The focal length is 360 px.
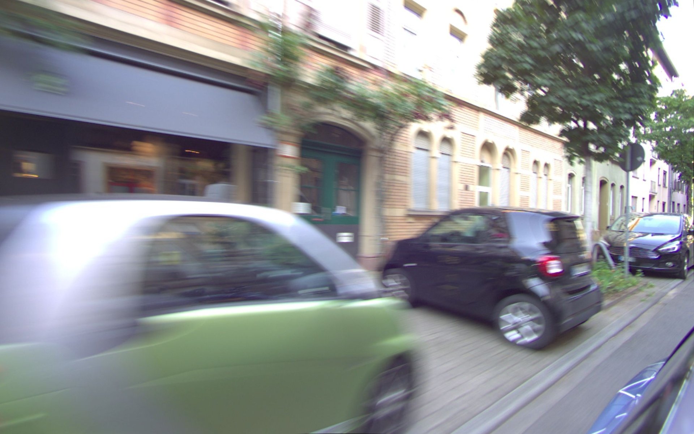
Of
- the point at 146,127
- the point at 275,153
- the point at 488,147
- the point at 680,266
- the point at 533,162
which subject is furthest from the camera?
the point at 533,162

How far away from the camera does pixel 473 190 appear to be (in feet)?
37.4

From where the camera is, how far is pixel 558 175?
15.9 m

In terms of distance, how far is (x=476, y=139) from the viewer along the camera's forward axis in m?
11.4

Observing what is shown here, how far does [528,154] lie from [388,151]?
26.2 feet

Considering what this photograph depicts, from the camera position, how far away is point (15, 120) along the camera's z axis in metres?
4.95

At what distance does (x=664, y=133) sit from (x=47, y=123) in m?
23.2

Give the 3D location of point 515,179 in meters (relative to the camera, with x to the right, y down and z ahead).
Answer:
(6.67, -1.25, 13.81)

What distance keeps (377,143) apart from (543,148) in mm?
9902

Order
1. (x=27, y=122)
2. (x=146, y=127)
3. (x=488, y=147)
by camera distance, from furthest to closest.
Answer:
(x=488, y=147)
(x=27, y=122)
(x=146, y=127)

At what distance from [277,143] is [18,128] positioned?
3690 millimetres

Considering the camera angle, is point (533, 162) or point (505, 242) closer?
point (505, 242)

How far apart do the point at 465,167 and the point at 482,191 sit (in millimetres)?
2355

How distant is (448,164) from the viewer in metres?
10.8

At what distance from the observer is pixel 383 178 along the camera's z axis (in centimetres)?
842

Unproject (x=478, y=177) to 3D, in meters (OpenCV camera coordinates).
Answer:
(4.34, -1.10, 11.46)

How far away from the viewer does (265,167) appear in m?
6.49

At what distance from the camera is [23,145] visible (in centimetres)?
502

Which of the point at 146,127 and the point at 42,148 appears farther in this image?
the point at 42,148

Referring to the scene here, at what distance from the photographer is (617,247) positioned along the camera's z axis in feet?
30.5

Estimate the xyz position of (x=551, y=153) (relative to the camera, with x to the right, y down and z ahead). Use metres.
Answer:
(8.93, -2.43, 15.31)

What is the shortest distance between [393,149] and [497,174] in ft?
18.7
